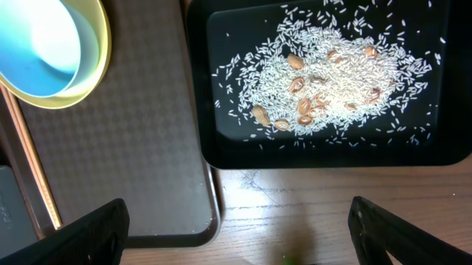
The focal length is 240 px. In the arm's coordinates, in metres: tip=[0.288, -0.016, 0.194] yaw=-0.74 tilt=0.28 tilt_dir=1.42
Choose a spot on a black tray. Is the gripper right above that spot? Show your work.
Black tray: at (217, 18)
Going straight down, the gripper lands at: (260, 127)
Offset right in the image: about -0.053 m
Offset up in the image: about 0.126 m
Image right, in the arm's axes = (cos(yaw), sin(yaw)) = (cos(-0.74), sin(-0.74)) = (0.738, -0.674)
Image up, in the arm's axes = (-sin(yaw), cos(yaw)) = (0.674, 0.738)
Move = offset right * image right + offset up * image up = -0.053 * (0.738, -0.674) + 0.126 * (0.674, 0.738) = (0.046, 0.129) m
New position = tip + move = (0.288, -0.016) + (0.046, 0.129) = (0.334, 0.113) m
Distance to move = sqrt(0.046^2 + 0.129^2) = 0.137 m
Lined up (within 0.02 m)? 0.137 >= 0.02, so no
